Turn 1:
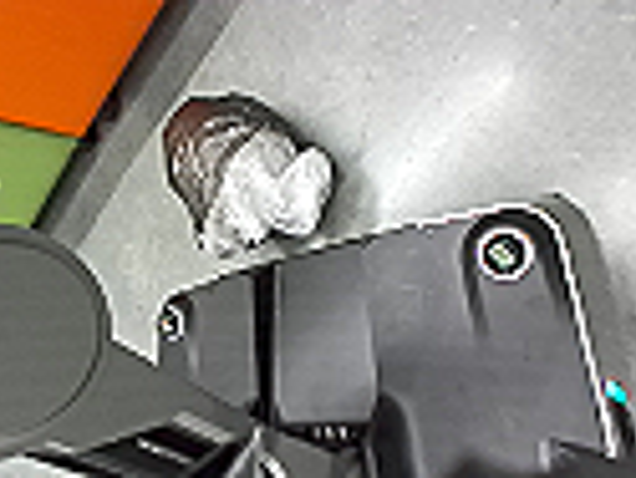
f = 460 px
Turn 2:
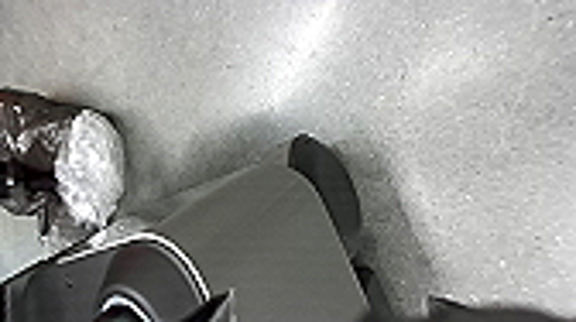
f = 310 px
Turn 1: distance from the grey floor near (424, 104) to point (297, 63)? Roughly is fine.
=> Approximately 32 cm.
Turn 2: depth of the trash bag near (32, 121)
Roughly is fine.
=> Approximately 56 cm.
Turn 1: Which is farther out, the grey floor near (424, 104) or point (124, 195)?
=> Point (124, 195).
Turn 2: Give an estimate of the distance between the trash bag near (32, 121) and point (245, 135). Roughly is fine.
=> Approximately 42 cm.
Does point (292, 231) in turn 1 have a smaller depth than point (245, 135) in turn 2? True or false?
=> False.
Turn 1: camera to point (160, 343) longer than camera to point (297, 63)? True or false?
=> False.
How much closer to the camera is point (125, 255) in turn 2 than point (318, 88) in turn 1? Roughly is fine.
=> 79 cm.
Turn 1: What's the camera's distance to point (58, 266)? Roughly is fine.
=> Approximately 30 cm.
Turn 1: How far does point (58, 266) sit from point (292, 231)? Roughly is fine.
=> Approximately 55 cm.
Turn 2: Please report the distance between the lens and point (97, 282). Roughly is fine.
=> Approximately 20 cm.
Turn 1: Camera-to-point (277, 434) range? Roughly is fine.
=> Approximately 44 cm.
